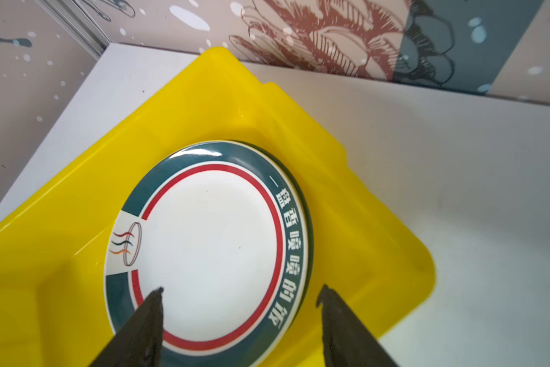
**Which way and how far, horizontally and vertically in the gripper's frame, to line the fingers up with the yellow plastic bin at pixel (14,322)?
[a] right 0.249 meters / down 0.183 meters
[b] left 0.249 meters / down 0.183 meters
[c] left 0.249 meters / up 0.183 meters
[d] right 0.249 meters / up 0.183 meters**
b

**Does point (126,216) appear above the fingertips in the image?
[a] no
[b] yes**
b

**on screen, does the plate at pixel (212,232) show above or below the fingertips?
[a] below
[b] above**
b

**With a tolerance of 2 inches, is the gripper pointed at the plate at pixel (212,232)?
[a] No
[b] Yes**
a

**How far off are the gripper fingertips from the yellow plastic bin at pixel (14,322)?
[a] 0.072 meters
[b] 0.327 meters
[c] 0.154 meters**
b

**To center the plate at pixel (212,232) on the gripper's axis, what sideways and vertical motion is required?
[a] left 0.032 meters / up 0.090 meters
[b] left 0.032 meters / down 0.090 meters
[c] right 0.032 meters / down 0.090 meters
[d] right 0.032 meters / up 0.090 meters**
b

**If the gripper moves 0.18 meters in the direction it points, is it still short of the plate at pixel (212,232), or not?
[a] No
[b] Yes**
a

